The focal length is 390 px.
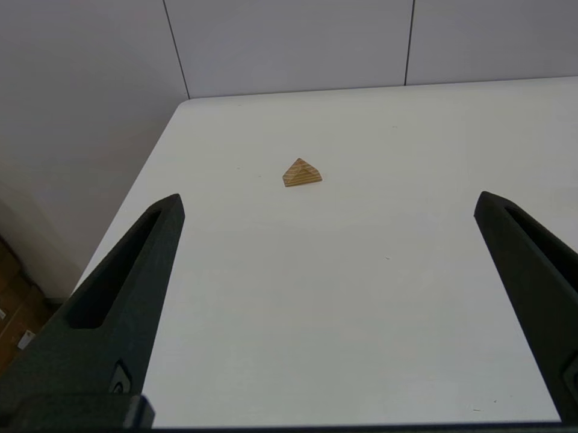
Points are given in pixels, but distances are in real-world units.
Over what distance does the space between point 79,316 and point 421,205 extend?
1.375ft

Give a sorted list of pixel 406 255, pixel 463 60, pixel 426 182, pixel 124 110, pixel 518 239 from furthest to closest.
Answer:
pixel 124 110
pixel 463 60
pixel 426 182
pixel 406 255
pixel 518 239

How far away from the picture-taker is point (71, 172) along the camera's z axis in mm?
862

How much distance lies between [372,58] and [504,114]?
0.238m

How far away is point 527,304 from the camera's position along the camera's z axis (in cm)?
9.1

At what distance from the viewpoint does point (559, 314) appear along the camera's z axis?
78mm

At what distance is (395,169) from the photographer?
1.667ft

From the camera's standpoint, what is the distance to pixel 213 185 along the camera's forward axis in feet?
1.673

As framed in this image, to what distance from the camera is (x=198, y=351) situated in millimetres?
329

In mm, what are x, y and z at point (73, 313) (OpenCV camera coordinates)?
(-43, 20, 79)

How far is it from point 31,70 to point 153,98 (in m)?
0.212

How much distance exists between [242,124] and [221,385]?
43.7cm

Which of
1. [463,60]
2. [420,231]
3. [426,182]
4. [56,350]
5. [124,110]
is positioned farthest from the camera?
[124,110]

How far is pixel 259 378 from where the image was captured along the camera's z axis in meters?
0.306

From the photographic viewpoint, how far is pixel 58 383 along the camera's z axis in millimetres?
65

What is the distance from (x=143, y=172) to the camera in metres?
0.548

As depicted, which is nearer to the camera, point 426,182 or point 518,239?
point 518,239

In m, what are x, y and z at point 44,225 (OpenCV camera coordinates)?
(-0.651, 0.025, 1.062)

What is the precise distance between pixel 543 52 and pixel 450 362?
627mm

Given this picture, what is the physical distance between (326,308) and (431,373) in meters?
0.103

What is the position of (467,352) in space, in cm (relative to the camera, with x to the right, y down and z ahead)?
(14.5, 11.1, 30.6)

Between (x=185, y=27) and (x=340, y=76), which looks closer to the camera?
(x=185, y=27)

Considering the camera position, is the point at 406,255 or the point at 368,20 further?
the point at 368,20
